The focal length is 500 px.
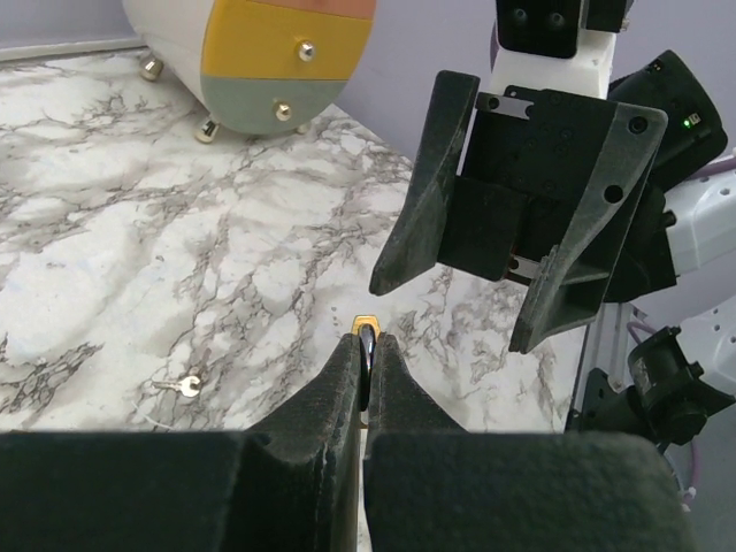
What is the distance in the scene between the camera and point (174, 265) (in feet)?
1.491

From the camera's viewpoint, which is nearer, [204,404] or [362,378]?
[362,378]

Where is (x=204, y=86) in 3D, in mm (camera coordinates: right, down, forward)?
(-168, -195, 523)

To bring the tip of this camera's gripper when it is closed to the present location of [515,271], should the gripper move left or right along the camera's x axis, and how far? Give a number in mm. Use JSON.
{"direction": "right", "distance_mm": 79}

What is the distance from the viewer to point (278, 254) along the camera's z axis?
523 millimetres

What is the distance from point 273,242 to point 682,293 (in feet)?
2.022

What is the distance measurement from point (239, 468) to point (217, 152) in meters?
0.605

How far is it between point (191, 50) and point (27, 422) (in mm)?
371

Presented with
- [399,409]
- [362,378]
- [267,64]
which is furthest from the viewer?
[267,64]

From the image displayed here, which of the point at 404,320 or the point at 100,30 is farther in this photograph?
the point at 100,30

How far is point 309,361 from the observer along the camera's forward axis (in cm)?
44.6

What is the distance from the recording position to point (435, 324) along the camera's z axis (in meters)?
0.552

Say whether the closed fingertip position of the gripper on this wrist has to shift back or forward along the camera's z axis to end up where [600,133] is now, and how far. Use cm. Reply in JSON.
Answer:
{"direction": "forward", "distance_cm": 7.7}

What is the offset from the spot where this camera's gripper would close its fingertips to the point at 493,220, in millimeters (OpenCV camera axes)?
(65, -50, 109)

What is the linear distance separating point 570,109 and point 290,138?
0.508 meters

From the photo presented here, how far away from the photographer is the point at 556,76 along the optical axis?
0.800 ft

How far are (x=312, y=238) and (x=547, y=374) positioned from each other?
31.8cm

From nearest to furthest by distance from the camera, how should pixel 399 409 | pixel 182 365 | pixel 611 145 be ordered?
pixel 399 409
pixel 611 145
pixel 182 365

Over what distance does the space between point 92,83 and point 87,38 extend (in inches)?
3.83

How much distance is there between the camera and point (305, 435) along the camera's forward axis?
77 millimetres

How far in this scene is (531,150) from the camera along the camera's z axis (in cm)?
24.5

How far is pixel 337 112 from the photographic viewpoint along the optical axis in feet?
2.626

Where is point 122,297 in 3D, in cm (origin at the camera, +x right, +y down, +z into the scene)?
(-19.7, 1.7, 41.1)

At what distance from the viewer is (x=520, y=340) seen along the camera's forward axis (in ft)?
0.605

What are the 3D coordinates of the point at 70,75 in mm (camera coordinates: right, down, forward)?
(-333, -225, 576)

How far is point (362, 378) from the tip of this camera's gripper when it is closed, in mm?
40

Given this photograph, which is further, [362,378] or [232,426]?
[232,426]
